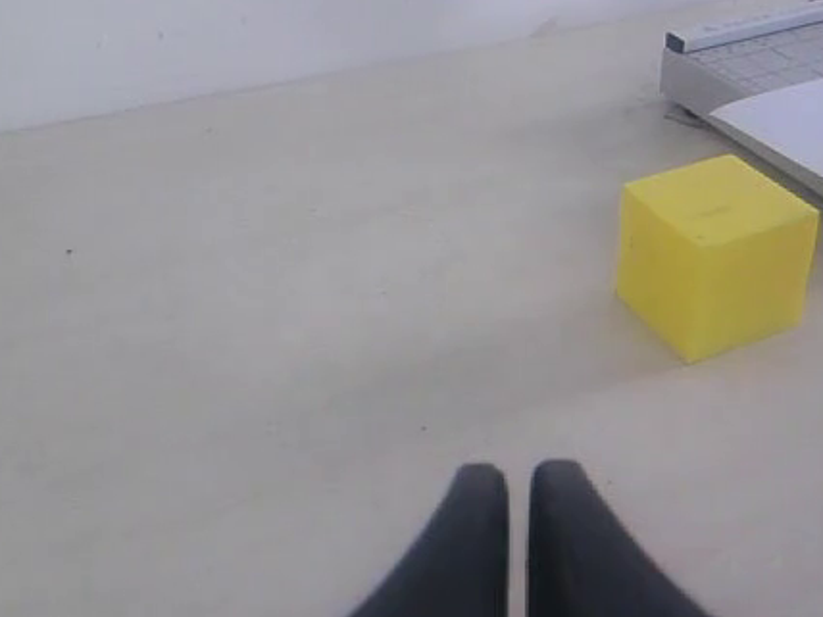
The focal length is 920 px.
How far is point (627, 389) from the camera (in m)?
0.389
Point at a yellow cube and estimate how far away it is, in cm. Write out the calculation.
Pixel: (714, 241)
Edges: (617, 285), (816, 225)
Size in the image = sqrt((816 - 617)^2 + (285 - 225)^2) = 208 px
Physical size ≈ 9.1 cm
Distance = focal length * physical size / size in the image = 920 * 9.1 / 208 = 40.2 cm
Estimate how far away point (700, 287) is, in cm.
37.6
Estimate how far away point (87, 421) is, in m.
0.378
